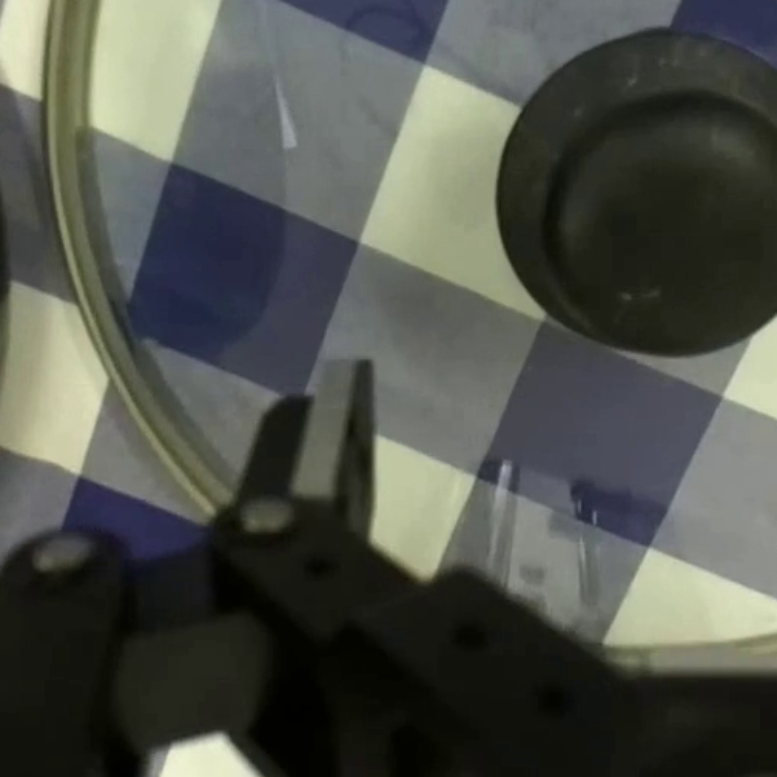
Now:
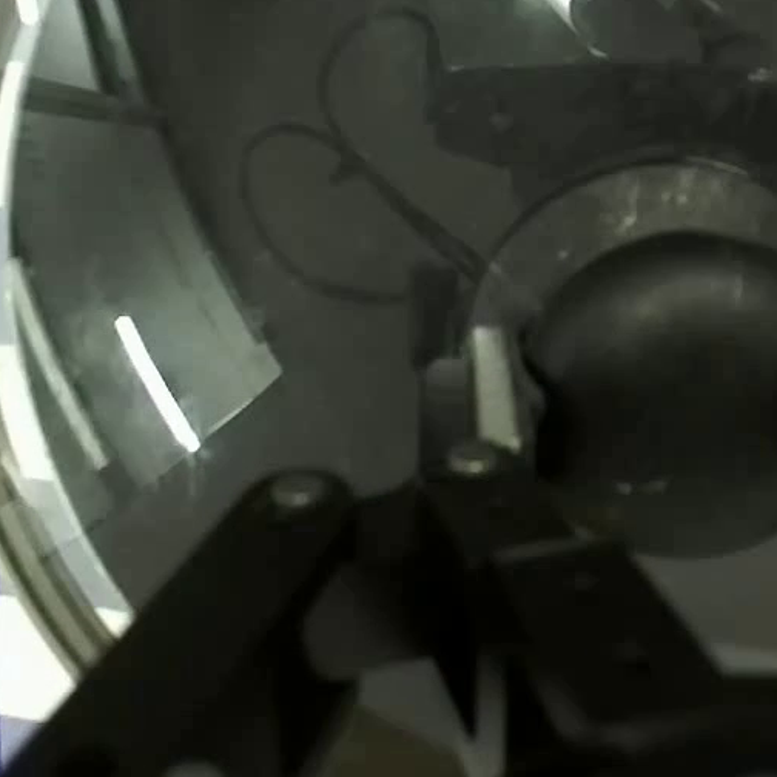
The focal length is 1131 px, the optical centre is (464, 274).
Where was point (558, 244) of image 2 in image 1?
moved
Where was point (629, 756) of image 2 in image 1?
on the gripper
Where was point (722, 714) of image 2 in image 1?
on the gripper
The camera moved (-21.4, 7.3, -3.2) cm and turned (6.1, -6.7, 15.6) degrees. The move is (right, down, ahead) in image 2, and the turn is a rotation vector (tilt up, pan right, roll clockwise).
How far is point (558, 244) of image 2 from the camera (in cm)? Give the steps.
Match in image 1: it moved, so can't triangulate
Depth by eye ≈ 16.8 cm
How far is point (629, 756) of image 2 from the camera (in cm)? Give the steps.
Match in image 1: it moves with the camera, so can't triangulate
Depth by eye ≈ 7.8 cm
